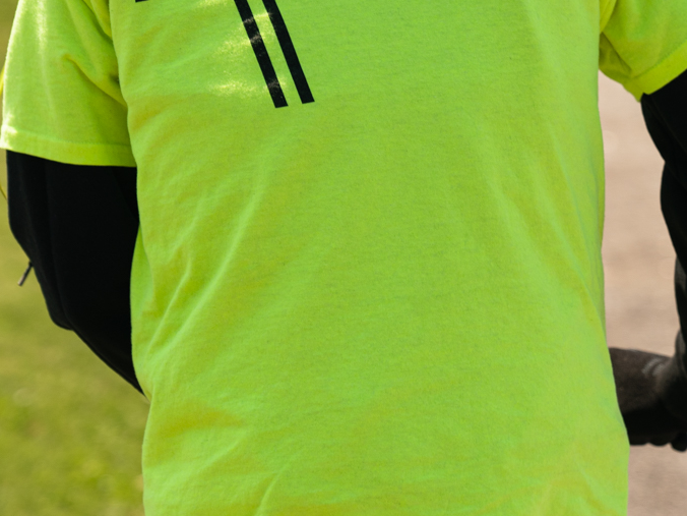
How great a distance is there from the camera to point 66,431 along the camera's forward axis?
15.9 ft

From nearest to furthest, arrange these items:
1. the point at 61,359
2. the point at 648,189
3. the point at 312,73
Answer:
the point at 312,73 → the point at 61,359 → the point at 648,189

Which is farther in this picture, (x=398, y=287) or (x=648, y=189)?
(x=648, y=189)

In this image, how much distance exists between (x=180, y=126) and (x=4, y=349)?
407 cm

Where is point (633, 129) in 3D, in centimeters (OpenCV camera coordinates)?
(149, -66, 771)

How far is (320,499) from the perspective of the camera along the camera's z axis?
155cm

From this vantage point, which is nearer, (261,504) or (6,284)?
(261,504)

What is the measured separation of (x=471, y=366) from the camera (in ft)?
5.10

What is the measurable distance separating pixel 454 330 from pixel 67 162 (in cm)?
46

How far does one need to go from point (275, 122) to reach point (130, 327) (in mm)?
404

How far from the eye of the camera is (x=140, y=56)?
5.16ft

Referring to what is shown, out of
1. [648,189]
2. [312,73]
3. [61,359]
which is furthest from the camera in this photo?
[648,189]

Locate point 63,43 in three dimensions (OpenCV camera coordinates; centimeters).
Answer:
(-30, -23, 162)

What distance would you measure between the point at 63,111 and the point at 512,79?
49cm

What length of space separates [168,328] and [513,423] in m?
0.38

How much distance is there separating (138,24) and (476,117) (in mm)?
359

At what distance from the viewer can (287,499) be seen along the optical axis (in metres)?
1.55

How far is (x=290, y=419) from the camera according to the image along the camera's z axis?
1.55m

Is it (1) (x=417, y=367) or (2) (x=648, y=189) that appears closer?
(1) (x=417, y=367)

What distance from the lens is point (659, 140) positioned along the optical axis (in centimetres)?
182

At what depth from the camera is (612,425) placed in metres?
1.70

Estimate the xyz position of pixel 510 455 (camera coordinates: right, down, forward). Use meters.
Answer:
(0.17, 0.20, 1.58)

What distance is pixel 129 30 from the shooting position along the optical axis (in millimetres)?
1565
